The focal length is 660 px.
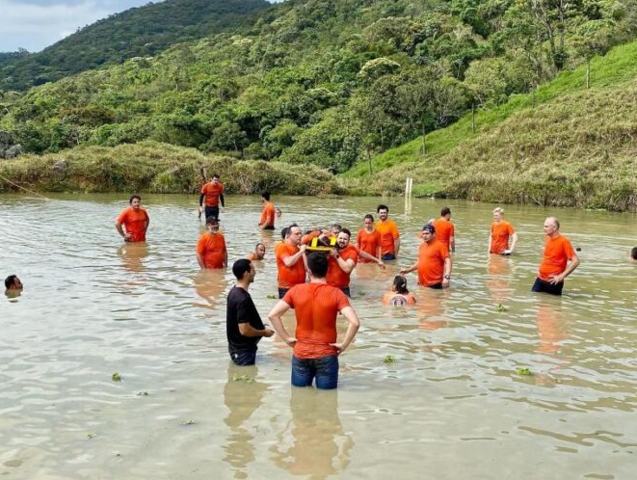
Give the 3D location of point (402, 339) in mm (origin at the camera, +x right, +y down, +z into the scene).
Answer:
(1208, 1436, 9561)

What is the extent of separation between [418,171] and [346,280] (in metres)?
40.2

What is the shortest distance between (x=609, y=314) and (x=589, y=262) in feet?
20.6

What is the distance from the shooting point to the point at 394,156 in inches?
2370

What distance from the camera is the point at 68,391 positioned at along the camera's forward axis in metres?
7.32

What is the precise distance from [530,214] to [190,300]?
23320 millimetres

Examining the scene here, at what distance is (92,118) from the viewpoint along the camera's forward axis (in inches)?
2951

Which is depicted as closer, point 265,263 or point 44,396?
point 44,396

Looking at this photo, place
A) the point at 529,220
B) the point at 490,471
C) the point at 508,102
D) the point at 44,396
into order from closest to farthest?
the point at 490,471 → the point at 44,396 → the point at 529,220 → the point at 508,102

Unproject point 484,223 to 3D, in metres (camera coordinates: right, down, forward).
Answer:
(6.85, -0.70, 27.38)

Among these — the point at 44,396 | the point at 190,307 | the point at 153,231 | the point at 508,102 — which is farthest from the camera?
the point at 508,102

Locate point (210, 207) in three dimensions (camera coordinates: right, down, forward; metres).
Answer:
(-3.72, -1.11, 22.95)

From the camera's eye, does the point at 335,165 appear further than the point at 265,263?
Yes

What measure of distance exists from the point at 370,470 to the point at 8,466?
304cm

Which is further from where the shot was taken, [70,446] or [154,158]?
[154,158]

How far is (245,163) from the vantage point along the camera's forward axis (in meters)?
44.6

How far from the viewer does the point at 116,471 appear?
216 inches

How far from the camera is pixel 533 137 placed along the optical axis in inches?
1853

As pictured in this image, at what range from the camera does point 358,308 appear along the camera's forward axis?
11542 millimetres

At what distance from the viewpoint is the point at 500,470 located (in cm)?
552

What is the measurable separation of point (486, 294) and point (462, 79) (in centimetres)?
6562

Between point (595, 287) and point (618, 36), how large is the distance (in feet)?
198

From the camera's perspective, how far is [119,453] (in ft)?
19.1
